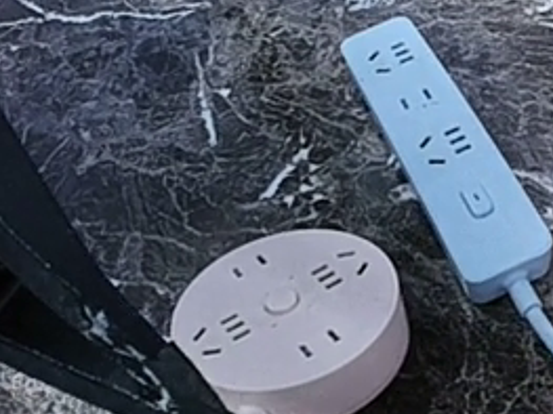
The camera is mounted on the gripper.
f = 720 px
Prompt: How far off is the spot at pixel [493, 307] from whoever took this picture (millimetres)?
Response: 319 mm, roughly.

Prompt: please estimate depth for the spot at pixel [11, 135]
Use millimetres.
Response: It's roughly 142 mm from the lens.

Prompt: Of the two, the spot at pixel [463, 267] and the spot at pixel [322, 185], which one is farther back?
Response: the spot at pixel [322, 185]

